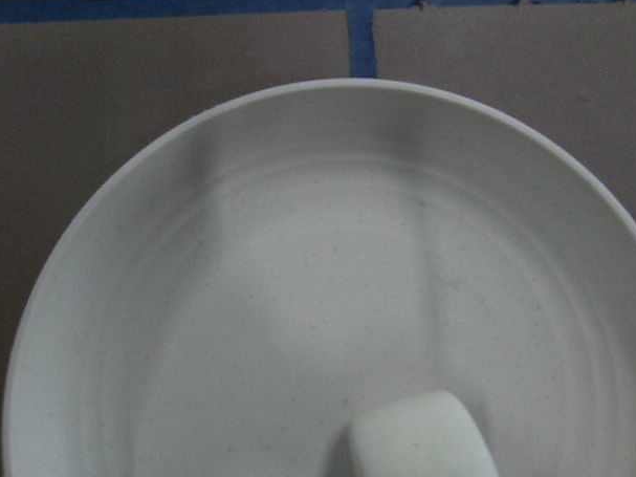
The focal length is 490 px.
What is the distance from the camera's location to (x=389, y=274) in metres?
0.168

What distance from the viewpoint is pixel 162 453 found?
16.0 centimetres

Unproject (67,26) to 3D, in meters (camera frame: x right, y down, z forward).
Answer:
(-0.093, -0.078, 0.180)

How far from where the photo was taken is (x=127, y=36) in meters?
0.180

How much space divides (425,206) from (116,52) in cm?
12.5

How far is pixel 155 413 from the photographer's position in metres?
0.161

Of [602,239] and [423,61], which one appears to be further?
[423,61]

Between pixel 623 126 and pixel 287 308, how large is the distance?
0.453ft

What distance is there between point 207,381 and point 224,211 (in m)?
0.058

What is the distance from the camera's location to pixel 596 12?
18.2cm

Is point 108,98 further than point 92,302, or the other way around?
point 108,98

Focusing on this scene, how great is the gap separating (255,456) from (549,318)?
109 mm

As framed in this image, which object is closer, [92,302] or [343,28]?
[92,302]

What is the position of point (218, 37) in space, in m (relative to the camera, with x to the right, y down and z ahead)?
(-0.037, -0.074, 0.180)

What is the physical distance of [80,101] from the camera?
0.582 ft

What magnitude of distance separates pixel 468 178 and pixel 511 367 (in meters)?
0.065

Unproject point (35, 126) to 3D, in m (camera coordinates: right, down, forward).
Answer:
(-0.103, -0.041, 0.176)

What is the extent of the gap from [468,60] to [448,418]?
125 millimetres

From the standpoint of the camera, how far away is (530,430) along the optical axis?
0.162 metres

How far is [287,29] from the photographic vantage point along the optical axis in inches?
7.11

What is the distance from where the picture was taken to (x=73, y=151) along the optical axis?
0.175 metres
